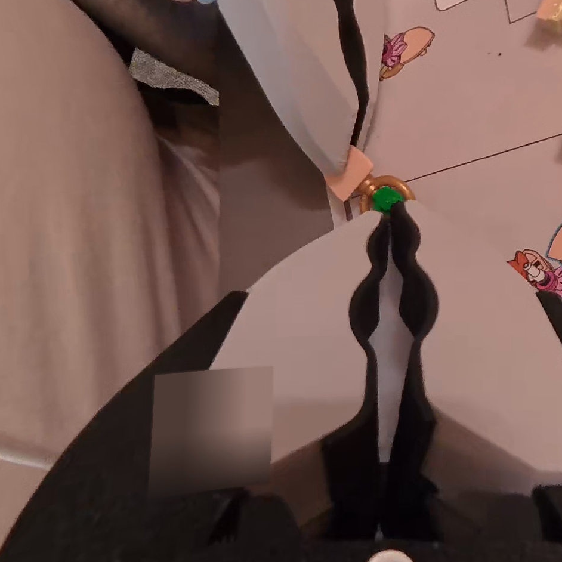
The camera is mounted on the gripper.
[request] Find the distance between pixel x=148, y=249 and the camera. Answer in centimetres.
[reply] 17.5 centimetres
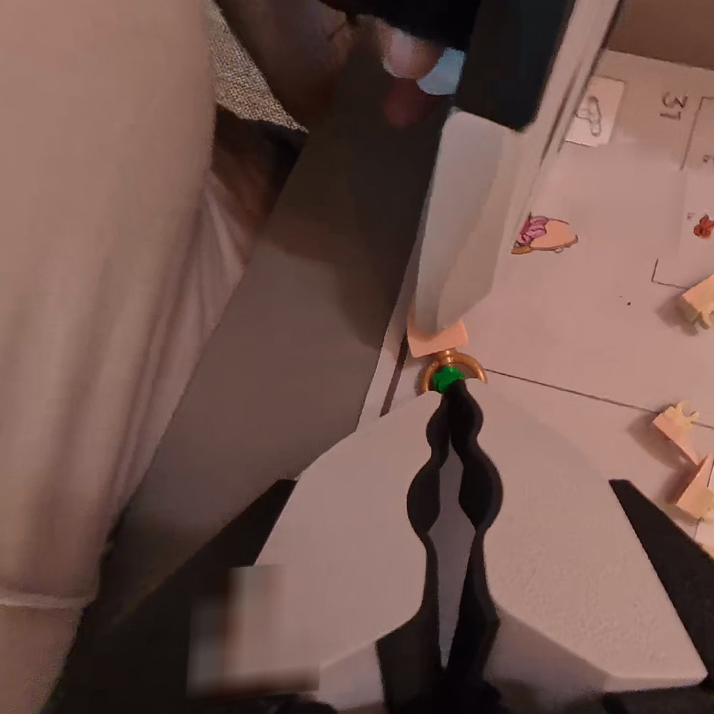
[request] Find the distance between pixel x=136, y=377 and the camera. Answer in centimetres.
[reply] 14.5 centimetres
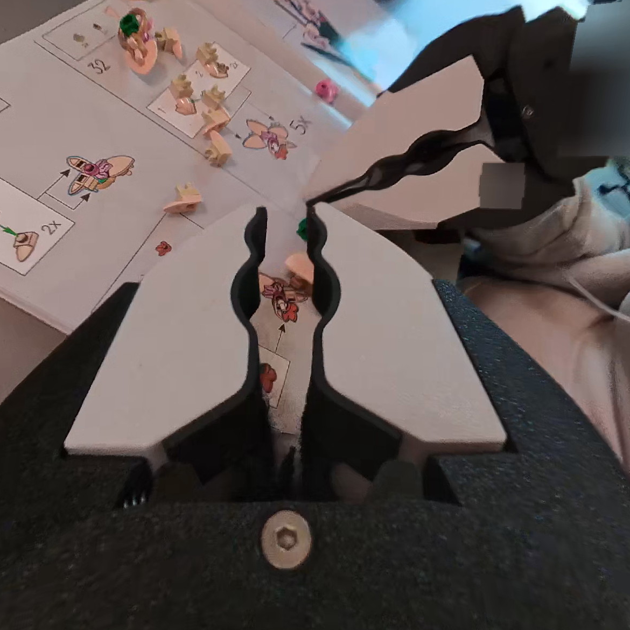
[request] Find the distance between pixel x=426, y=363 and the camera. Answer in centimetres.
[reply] 7.9 centimetres
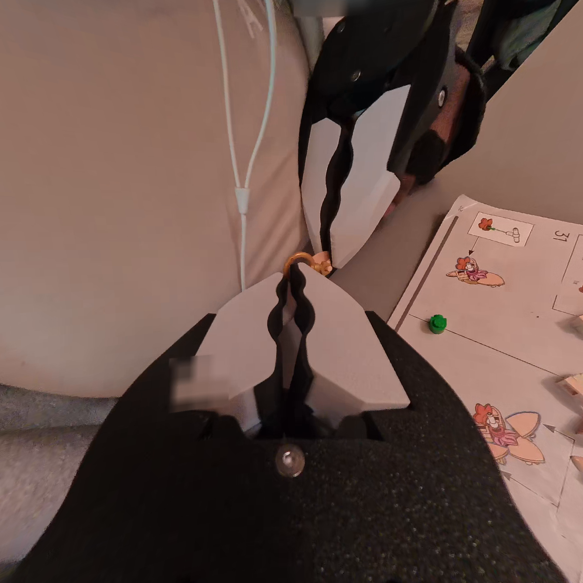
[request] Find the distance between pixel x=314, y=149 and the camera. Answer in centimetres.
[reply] 15.5 centimetres
